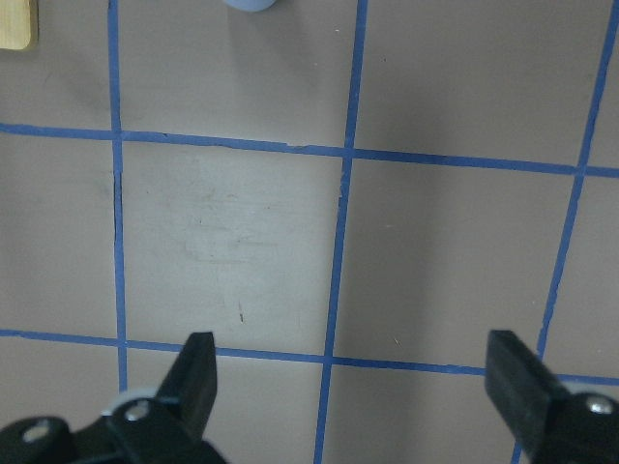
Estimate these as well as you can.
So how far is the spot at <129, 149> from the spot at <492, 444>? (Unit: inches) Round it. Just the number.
21
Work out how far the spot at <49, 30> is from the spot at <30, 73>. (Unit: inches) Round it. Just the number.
2
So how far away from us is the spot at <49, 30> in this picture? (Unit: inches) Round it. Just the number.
17
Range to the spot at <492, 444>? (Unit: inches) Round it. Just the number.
22
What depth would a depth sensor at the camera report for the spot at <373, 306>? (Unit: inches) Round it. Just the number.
20
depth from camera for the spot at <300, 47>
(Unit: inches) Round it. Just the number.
17
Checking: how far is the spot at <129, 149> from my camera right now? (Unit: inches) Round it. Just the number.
18
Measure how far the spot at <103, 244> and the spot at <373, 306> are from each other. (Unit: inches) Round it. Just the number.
12
